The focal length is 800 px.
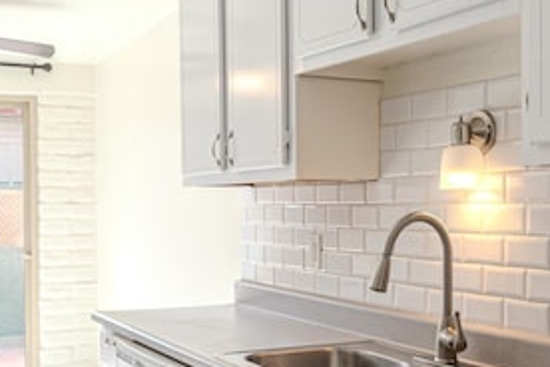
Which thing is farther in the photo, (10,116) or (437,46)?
(10,116)

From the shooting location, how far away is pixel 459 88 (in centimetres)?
234

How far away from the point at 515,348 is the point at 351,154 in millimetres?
872

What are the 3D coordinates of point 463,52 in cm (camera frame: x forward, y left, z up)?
(231, -53, 37)

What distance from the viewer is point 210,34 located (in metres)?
3.13

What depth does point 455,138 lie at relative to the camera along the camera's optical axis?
87.5 inches

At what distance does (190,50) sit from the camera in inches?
131

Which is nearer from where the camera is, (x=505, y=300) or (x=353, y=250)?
(x=505, y=300)

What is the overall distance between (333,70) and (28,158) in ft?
12.1

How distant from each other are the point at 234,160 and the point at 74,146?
10.1 feet

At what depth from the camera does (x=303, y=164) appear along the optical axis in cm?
261

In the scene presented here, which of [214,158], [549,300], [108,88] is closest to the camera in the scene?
[549,300]

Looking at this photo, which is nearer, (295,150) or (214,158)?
(295,150)

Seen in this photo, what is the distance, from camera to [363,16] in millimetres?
2235

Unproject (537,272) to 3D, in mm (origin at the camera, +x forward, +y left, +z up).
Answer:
(2073, -676, -231)

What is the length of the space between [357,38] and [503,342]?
916mm

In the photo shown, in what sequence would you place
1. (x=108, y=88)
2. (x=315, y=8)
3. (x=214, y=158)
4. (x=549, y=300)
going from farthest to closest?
1. (x=108, y=88)
2. (x=214, y=158)
3. (x=315, y=8)
4. (x=549, y=300)

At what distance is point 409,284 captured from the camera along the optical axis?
253 cm

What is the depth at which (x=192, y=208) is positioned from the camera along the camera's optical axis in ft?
13.6

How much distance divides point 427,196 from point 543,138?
0.86 m

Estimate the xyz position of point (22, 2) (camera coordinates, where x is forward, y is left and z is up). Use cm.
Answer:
(413, 129, 91)

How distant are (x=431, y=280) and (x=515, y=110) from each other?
0.59 meters

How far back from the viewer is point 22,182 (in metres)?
5.71
